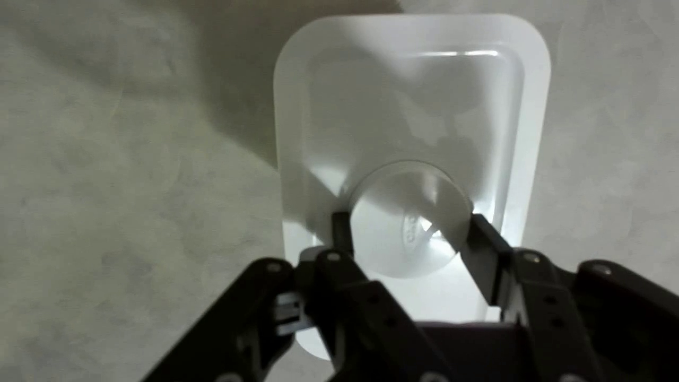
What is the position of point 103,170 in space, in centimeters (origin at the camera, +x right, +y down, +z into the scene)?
(-20.6, -2.0, 33.7)

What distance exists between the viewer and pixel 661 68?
1.032 ft

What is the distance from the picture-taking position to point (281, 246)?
373mm

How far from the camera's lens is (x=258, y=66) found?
0.305 metres

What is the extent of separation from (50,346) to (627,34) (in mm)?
615

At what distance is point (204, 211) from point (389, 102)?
25.4 cm

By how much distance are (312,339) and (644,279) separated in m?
0.136

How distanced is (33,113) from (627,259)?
1.817 ft

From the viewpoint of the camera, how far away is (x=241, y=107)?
1.044ft

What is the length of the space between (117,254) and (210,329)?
337 millimetres

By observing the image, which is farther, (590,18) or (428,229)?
(590,18)

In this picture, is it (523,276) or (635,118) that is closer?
(523,276)

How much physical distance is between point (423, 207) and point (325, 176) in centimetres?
4.2

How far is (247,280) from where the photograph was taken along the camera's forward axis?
0.110 metres

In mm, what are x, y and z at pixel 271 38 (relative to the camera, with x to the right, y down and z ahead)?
(-53, -118, 298)

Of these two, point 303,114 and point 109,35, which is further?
point 109,35

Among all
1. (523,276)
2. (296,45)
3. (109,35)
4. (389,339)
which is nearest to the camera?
(389,339)

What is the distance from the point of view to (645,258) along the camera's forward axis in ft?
1.267

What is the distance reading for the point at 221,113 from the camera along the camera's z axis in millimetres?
320

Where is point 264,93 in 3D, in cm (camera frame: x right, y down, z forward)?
(-6.2, -8.0, 31.4)

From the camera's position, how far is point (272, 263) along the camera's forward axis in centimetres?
11.7

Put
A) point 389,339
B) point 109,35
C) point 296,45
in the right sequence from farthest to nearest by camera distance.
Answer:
1. point 109,35
2. point 296,45
3. point 389,339

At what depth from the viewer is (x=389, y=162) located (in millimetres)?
162
